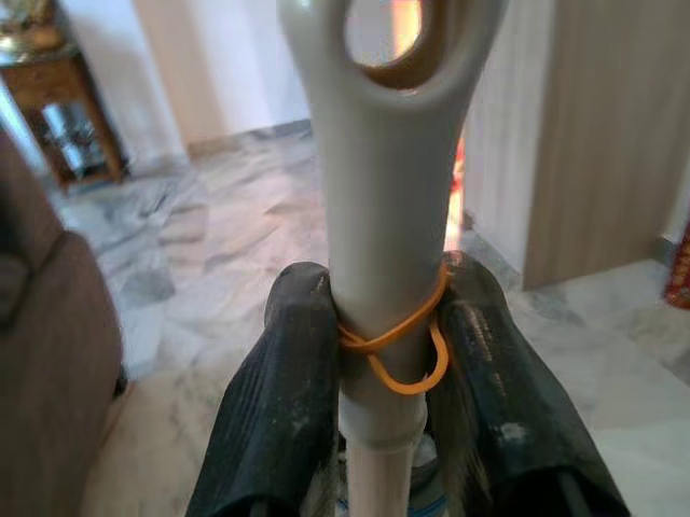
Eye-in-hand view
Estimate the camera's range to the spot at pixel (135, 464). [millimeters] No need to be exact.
956 mm.
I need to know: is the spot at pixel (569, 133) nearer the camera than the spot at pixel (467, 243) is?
Yes.
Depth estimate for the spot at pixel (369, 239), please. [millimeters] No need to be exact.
68 mm.
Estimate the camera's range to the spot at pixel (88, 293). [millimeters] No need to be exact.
934 mm.
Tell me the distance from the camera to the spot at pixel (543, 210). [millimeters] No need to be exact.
1114 mm.
